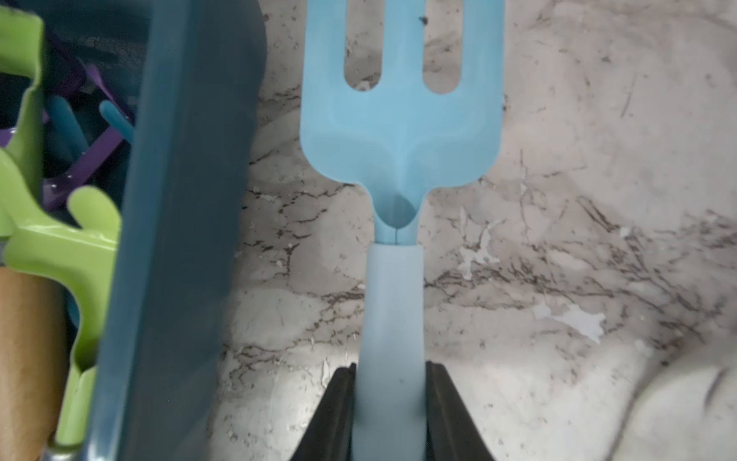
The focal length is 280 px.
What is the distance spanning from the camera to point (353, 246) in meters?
0.130

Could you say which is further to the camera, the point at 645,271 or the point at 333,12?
the point at 645,271

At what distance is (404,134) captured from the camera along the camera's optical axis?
0.091 meters

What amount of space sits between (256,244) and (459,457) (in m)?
0.110

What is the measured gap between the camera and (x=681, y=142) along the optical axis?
0.120 m

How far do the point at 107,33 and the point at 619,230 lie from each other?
0.818 feet

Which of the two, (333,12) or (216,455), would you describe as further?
(216,455)

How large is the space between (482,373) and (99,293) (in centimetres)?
15.5

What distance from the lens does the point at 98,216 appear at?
0.090 meters

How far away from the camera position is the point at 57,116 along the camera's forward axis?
0.118 meters

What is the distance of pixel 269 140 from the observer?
13.3cm

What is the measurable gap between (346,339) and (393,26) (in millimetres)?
119

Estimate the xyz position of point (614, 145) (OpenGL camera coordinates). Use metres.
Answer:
(0.113, 0.036, -0.122)

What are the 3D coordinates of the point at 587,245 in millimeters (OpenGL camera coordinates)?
(100, -6, -123)

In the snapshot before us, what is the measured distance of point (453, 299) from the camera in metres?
0.127

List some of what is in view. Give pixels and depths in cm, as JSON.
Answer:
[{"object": "rake", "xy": [402, 128], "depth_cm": 9.1}, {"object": "table", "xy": [586, 236], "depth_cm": 12.3}]

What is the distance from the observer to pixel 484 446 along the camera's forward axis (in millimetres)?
62

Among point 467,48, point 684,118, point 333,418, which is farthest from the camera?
point 684,118
